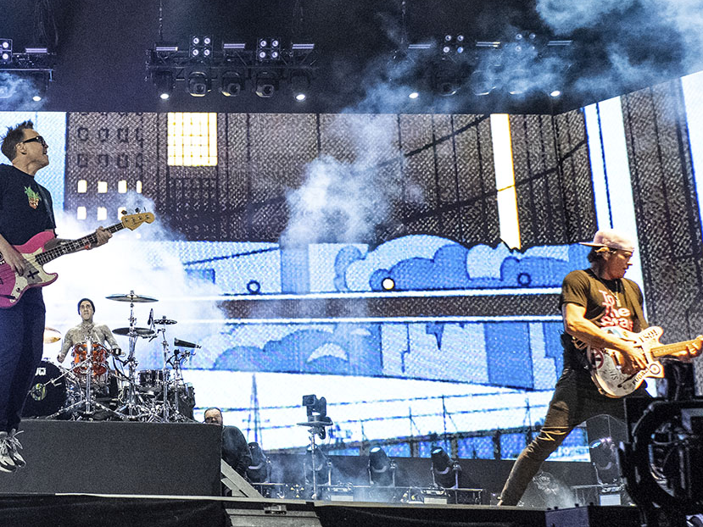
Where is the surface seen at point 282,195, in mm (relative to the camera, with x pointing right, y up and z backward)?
(-949, 943, -10977)

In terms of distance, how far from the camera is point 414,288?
1078 cm

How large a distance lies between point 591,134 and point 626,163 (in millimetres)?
709

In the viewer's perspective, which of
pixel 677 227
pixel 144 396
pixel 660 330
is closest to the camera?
pixel 660 330

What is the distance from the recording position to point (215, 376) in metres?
10.2

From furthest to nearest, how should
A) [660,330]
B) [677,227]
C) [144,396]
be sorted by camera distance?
[677,227], [144,396], [660,330]

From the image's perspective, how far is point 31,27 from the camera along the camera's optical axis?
980cm

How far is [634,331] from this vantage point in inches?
178

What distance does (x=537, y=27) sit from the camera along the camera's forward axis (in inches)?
391

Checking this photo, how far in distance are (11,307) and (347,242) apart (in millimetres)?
6952

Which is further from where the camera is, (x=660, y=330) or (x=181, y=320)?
(x=181, y=320)

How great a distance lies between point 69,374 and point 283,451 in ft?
13.5

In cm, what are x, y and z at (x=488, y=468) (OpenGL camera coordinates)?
(161, -242, -941)

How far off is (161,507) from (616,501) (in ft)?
20.4

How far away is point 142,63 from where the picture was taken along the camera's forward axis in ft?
34.1

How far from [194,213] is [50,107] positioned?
2.37m

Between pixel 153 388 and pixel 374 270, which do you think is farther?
pixel 374 270

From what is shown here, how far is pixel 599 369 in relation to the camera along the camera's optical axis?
14.0 ft

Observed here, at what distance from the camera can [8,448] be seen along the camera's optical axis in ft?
13.3

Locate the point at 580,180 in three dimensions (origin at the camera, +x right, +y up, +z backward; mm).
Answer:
(3127, 1141, -10941)

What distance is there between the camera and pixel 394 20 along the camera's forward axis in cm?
1017

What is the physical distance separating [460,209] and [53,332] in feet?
18.5
